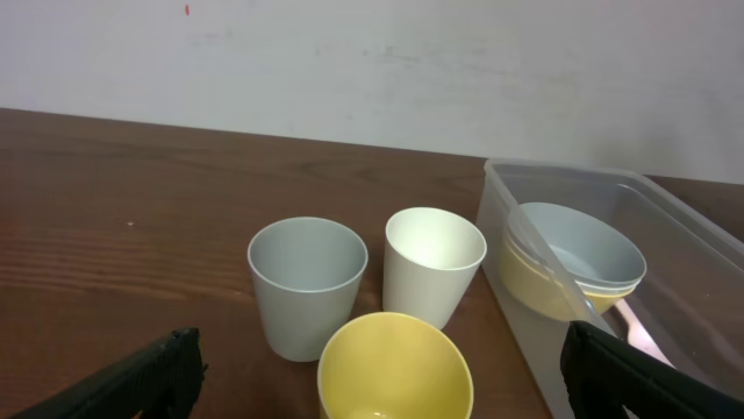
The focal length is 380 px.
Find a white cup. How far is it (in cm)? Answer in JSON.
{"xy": [435, 246], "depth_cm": 32.2}
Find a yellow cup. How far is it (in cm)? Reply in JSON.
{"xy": [393, 373], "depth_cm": 22.6}
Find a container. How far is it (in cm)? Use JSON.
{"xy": [682, 302], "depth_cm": 34.0}
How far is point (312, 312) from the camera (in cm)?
23.3
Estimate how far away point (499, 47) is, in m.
0.530
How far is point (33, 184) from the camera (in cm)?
40.8
